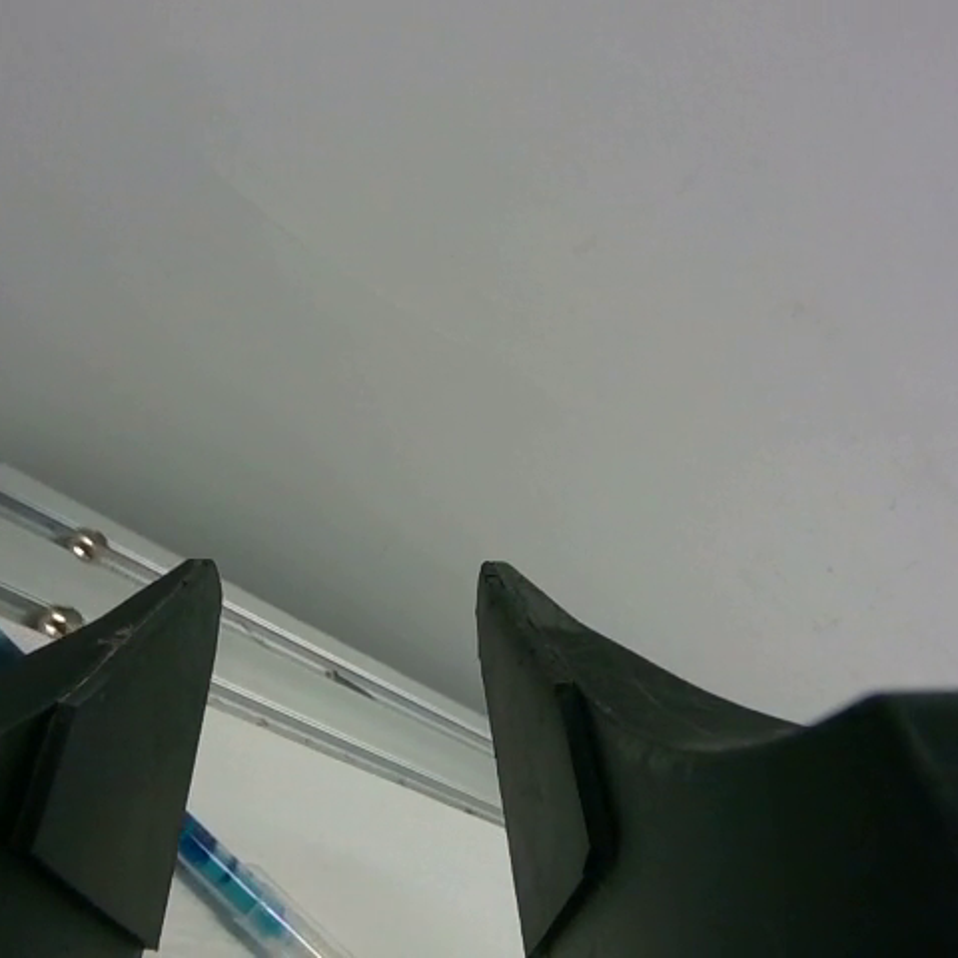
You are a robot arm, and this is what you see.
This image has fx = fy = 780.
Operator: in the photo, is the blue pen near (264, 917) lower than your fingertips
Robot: Yes.
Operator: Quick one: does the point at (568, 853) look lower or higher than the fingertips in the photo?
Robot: In the photo, the point at (568, 853) appears lower than the fingertips.
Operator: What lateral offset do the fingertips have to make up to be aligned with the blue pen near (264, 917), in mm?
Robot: Probably 22 millimetres to the left.
